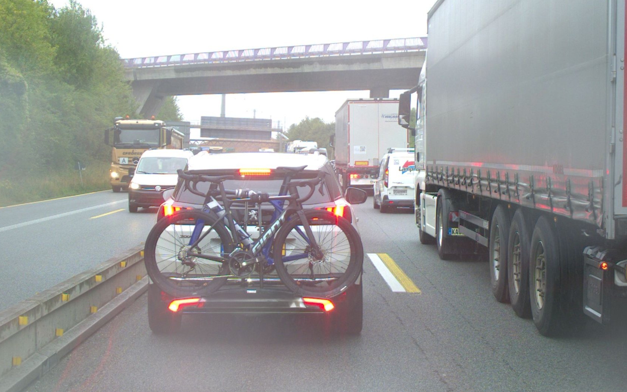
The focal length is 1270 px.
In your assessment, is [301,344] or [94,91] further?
[94,91]

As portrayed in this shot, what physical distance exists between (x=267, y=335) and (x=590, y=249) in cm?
265

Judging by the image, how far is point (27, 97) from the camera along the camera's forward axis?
53752 millimetres

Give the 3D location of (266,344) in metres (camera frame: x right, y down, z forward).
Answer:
(-0.35, 1.09, 9.46)

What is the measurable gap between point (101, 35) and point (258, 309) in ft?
237

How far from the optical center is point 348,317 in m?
9.70

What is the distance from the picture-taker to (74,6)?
260 ft

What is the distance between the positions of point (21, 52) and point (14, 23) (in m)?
1.57

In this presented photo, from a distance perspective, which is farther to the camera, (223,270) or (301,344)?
(223,270)

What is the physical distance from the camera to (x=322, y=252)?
9.55 m

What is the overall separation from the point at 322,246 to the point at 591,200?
7.71 ft

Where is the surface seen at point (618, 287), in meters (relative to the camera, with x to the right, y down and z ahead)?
(1.91, 0.57, 7.98)

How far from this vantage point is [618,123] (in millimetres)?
7944

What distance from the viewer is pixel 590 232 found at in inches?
313

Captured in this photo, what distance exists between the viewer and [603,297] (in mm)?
8056

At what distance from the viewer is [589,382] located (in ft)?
26.6

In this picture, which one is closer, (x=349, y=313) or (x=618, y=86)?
(x=618, y=86)

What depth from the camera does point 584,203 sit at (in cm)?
975

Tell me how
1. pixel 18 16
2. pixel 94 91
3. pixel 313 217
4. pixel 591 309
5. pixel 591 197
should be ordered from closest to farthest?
pixel 591 309, pixel 591 197, pixel 313 217, pixel 18 16, pixel 94 91

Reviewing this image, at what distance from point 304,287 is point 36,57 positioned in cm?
5494

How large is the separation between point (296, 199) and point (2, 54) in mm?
45608

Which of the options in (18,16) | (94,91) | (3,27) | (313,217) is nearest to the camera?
(313,217)

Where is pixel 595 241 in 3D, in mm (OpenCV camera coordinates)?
(1802, 291, 8167)
